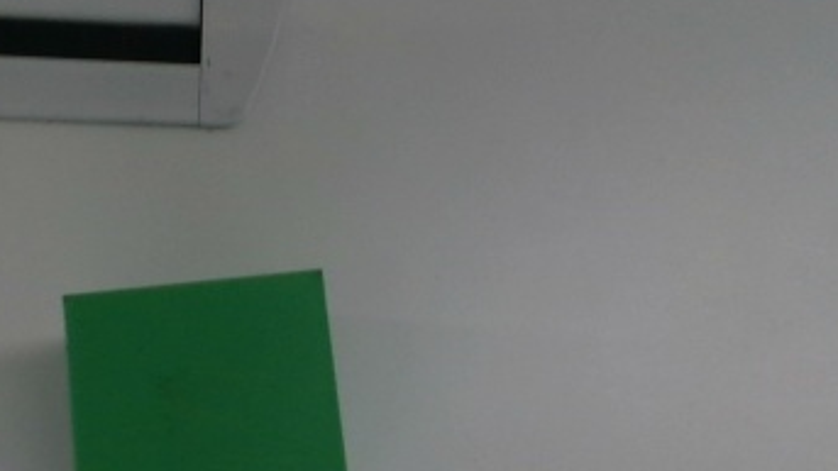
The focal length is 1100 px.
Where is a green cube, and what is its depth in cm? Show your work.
Location: (199, 357)
Edges: (75, 430), (335, 403)
Apparent span = √((335 - 75)² + (430 - 403)²) = 261 px
Real span ≈ 5.0 cm
Distance = focal length · real span / apparent span = 1100 · 5.0 / 261 = 21.1 cm
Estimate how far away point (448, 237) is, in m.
0.263
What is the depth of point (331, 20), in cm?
27.3
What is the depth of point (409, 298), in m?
0.260
